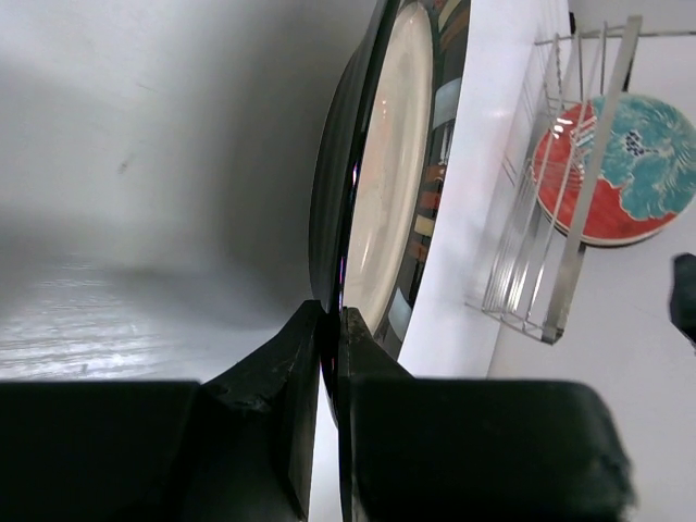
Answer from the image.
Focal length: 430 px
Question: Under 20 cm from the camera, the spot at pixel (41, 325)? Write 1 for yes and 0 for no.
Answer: 1

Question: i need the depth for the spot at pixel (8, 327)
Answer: 11.9 cm

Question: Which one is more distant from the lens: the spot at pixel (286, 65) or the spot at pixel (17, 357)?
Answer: the spot at pixel (286, 65)

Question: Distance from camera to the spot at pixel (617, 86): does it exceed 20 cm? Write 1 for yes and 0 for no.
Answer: 1

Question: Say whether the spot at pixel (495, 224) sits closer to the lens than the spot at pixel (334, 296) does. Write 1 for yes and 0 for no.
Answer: 0

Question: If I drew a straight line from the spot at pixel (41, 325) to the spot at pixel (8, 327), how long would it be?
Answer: 0.9 cm

